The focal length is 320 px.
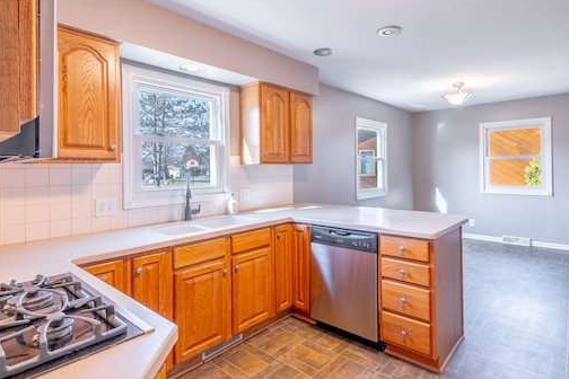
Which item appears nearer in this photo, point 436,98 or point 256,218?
point 256,218

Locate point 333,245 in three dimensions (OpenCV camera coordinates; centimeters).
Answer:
(39, 42, 242)

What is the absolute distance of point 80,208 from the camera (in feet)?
7.13

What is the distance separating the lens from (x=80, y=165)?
217cm

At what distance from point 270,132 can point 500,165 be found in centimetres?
432

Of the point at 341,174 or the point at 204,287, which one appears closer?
the point at 204,287

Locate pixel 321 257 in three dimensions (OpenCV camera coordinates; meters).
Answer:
(0.30, 0.53, 2.51)

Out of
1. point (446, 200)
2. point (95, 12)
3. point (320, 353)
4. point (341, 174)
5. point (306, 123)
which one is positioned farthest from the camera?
point (446, 200)

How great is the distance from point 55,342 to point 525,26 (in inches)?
127

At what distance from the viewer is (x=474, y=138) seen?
5.19m

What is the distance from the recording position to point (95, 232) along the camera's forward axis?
222 cm

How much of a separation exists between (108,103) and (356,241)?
1837mm

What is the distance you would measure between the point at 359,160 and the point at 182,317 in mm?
3388

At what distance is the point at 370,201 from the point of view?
4871mm

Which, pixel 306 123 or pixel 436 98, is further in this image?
pixel 436 98

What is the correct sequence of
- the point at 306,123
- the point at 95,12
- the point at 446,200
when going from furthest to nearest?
the point at 446,200, the point at 306,123, the point at 95,12

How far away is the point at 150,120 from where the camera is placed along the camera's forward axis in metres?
2.59

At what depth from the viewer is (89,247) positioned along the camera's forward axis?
1.82m

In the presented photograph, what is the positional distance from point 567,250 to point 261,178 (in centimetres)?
467

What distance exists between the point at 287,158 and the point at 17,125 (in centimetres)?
265

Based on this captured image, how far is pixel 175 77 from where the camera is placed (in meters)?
2.61

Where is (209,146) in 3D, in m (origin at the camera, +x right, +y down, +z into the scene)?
(-0.67, -0.41, 2.95)

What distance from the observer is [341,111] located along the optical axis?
168 inches
